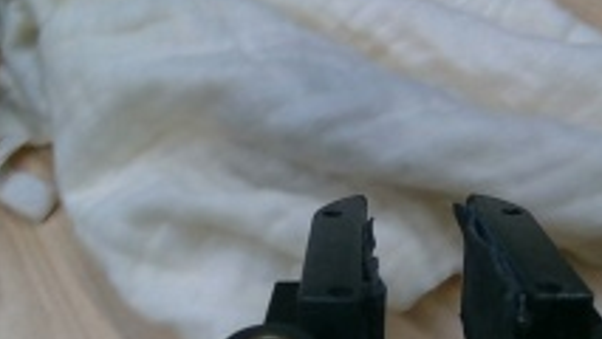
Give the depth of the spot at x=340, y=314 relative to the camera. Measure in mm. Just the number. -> 71
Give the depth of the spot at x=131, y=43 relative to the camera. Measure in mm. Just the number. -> 164
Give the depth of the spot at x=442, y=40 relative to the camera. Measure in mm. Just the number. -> 165
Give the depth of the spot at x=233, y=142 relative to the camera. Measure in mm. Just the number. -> 144
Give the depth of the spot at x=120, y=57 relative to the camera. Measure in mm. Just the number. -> 158
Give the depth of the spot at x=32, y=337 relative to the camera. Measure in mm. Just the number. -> 158
